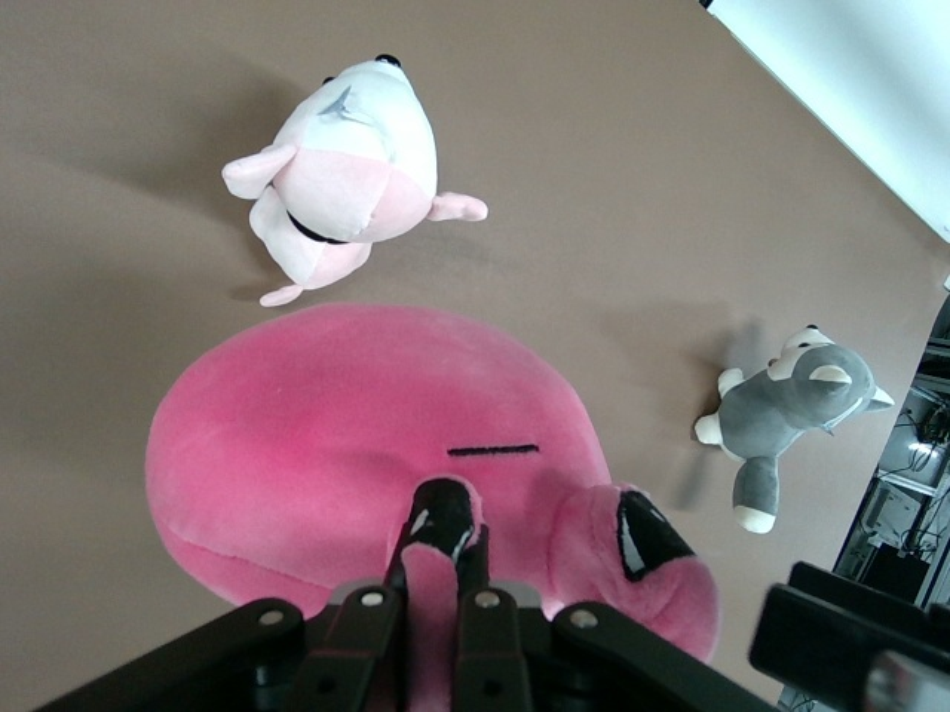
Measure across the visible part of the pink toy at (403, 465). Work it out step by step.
Real span ≈ 14.9 cm
Edge pixels: (150, 438), (637, 491)
Apparent span = sqrt((637 - 150)^2 + (491 - 438)^2) = 490 px
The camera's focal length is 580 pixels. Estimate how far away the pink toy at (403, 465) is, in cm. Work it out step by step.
Depth = focal length * real span / apparent span = 580 * 14.9 / 490 = 17.6 cm
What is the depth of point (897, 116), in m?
0.75
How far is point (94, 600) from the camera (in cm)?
45.7
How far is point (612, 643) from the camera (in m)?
0.10
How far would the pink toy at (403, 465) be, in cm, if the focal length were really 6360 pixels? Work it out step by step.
Depth = focal length * real span / apparent span = 6360 * 14.9 / 490 = 193.4 cm
